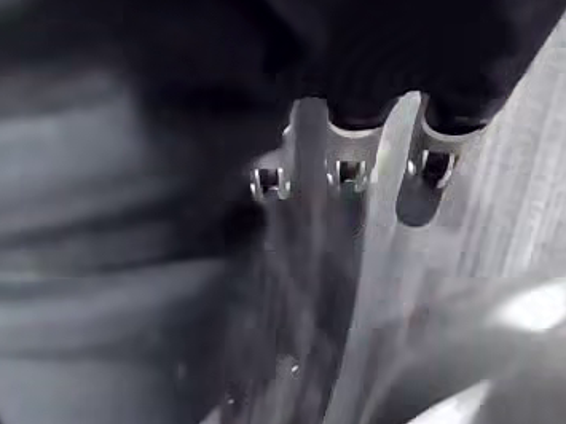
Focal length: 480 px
The z-distance from the camera to the spot at (169, 268) is 63 mm.
The photo places the spot at (483, 227) at a depth of 549 mm.
Of the spot at (201, 303) and the spot at (349, 144), the shallower in depth is the spot at (201, 303).
